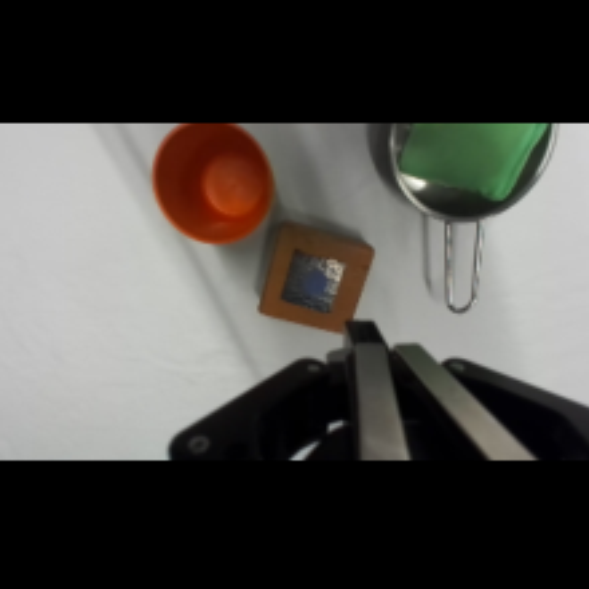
(1) Which would the camera see as farther away: the surface at (x=143, y=317) or the orange cup at (x=215, y=180)?
Solution: the surface at (x=143, y=317)
(2) Checking: how far is the surface at (x=394, y=170) from my camera right now? A rough figure will do.
Solution: 27 centimeters
(3) How far is the round metal pan at (x=459, y=202) located from the block at (x=314, y=274)? A rough figure will do.
Solution: 15 centimeters
(4) How far would I have to move to get from the surface at (x=244, y=325) to the surface at (x=394, y=170) in a straight line? A rough figure will do.
Solution: 21 centimeters
(5) ok so the block at (x=314, y=274) and the surface at (x=132, y=365), which one is further away from the camera in this shot
Solution: the surface at (x=132, y=365)
